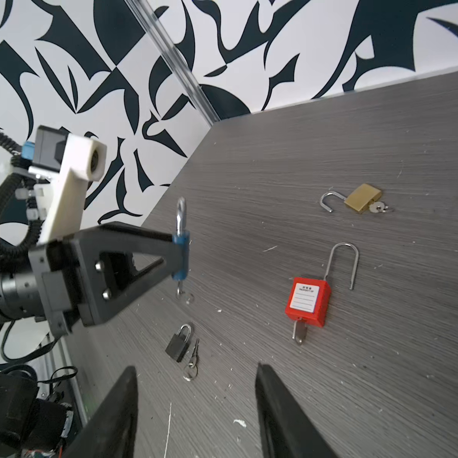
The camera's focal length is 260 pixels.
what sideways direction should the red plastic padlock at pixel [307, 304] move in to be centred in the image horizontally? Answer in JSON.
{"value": "left"}
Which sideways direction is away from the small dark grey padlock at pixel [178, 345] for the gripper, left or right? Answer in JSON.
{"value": "right"}
